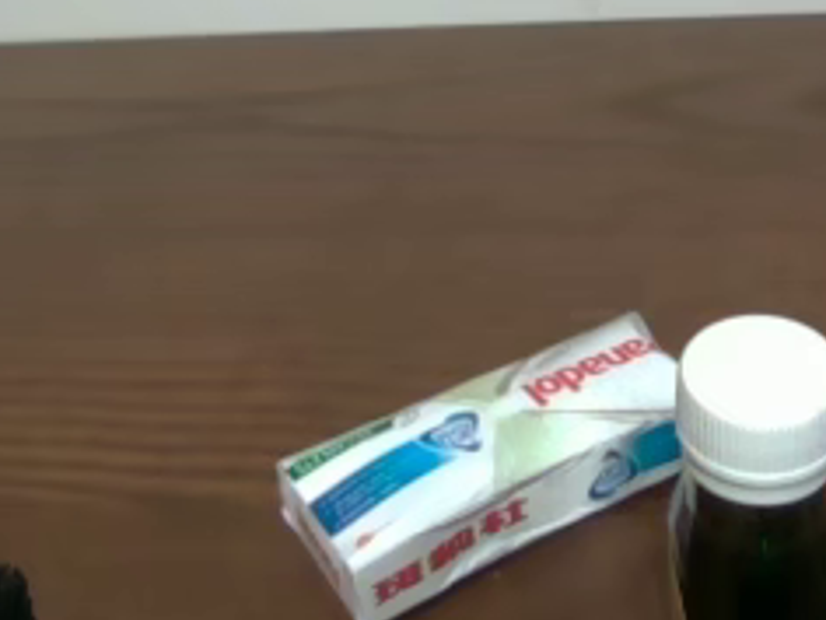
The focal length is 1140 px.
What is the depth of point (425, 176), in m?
0.493
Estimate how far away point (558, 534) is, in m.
0.315
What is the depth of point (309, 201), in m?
0.483
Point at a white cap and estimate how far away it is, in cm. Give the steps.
Location: (764, 369)
Edges: (761, 317), (761, 502)
Apparent size = 502 - 317 = 185 px
Real size ≈ 3.3 cm
Depth = focal length * real size / apparent size = 1140 * 3.3 / 185 = 20.3 cm
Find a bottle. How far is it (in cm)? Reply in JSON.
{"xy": [757, 555], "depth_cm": 20.0}
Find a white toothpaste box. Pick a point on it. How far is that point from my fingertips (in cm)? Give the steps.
Where the fingertips would meet: pixel (540, 615), depth ≈ 9.5 cm
White toothpaste box: pixel (446, 485), depth ≈ 28.9 cm
Forward = object depth - fingertip depth = 28.9 - 9.5 = 19.4 cm
Right of the fingertips ≈ -2.6 cm
Down from the fingertips ≈ 3.5 cm
Straight-line distance = sqrt(forward^2 + right^2 + down^2) = sqrt(19.4^2 + (-2.6)^2 + 3.5^2) = 19.9 cm
